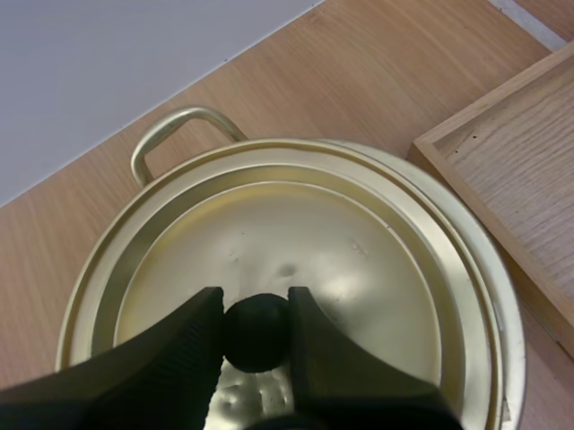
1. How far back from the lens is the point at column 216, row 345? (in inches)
4.4
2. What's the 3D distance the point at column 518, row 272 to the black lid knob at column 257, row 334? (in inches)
5.7
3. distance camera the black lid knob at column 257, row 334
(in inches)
4.5
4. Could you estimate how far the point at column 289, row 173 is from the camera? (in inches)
6.3
